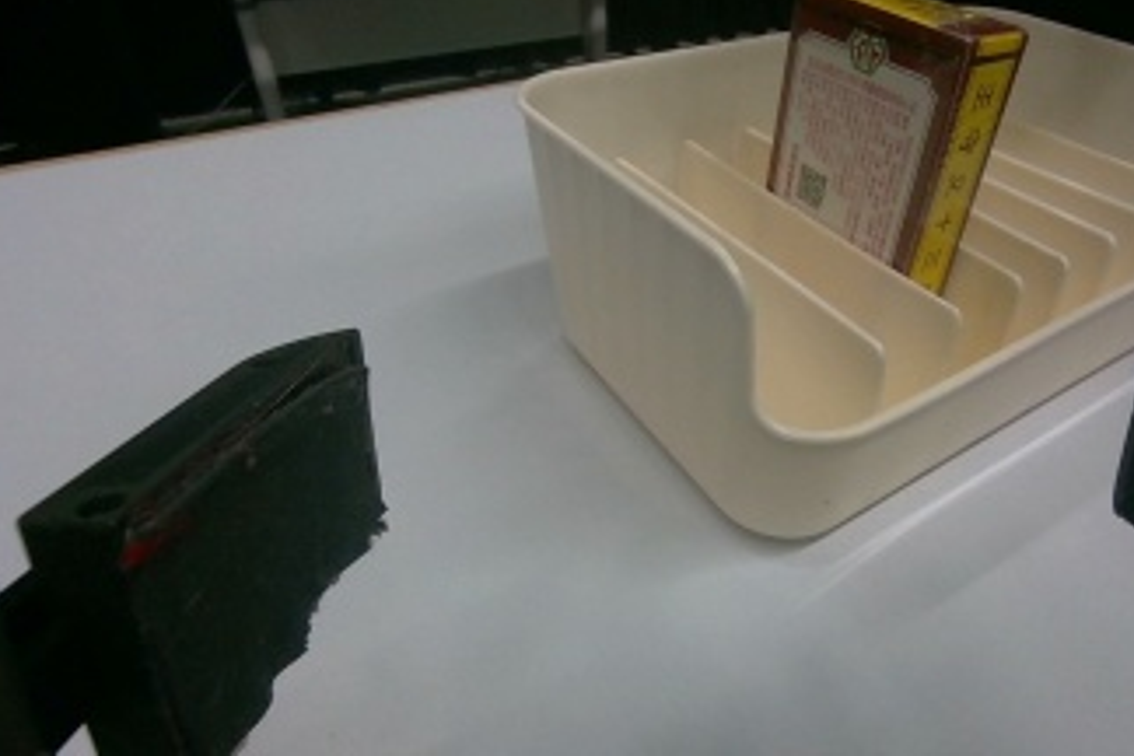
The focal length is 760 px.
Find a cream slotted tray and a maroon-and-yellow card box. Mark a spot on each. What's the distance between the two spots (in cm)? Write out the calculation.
Cream slotted tray: at (775, 425), depth ≈ 17.5 cm
Maroon-and-yellow card box: at (887, 110), depth ≈ 21.0 cm
Difference across the image ≈ 9.0 cm
Depth difference = 21.0 - 17.5 = 3.5 cm
Distance = √(difference across the image² + depth difference²) = √(9.0² + 3.5²) = 9.7 cm
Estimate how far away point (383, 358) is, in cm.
27.2
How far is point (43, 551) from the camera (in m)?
0.06
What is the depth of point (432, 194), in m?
0.37
